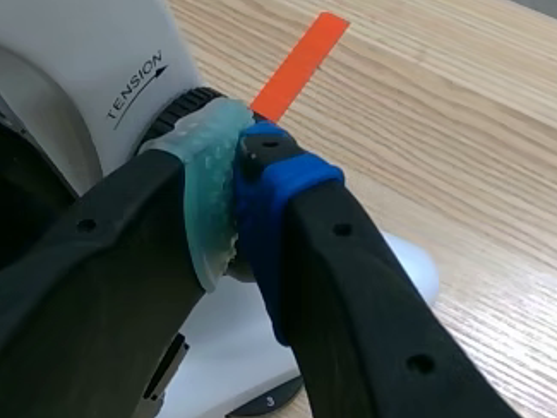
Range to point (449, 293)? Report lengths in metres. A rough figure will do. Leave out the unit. 0.33
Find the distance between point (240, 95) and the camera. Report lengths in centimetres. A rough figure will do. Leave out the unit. 39
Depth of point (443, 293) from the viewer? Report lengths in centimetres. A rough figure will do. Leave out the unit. 33
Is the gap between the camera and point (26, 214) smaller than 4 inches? nope
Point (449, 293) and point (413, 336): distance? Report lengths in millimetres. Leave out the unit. 273
